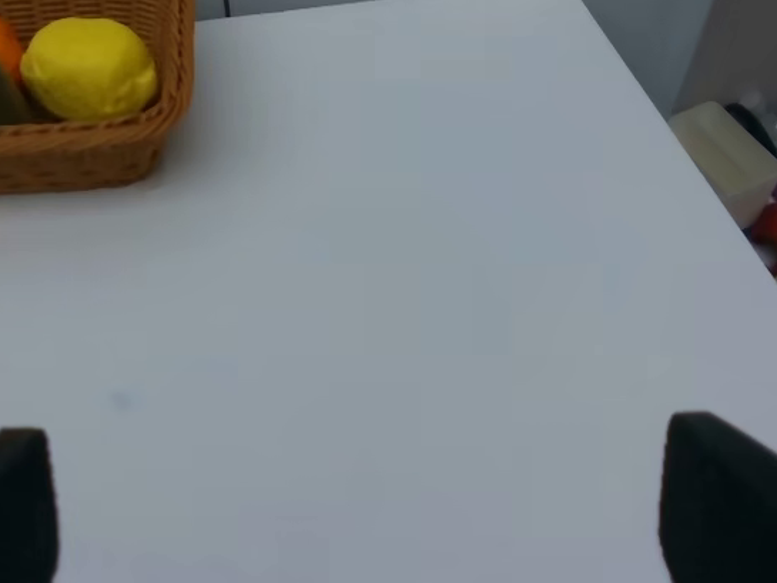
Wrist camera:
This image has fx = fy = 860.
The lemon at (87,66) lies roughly 43.8 cm from the fingertips.
